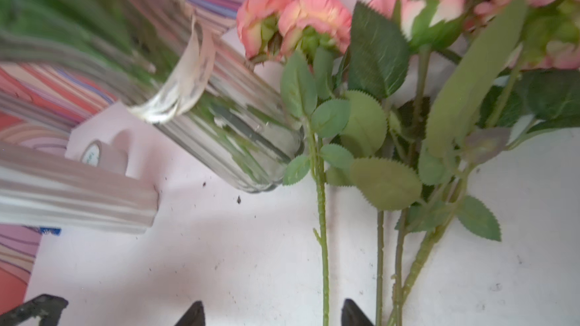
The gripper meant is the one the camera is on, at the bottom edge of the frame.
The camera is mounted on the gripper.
* **the vase at pixel x=121, y=36 fingertip range:** 14.1 cm.
* **the green leaf at pixel x=379, y=48 approach depth from the gripper tips:** 11.2 cm.
* **fingertip-to-green leaf at pixel x=379, y=48 lateral offset:** 7.0 cm to the right.
* **vertical aim offset for the green leaf at pixel x=379, y=48, gripper frame:** 9.8 cm up.
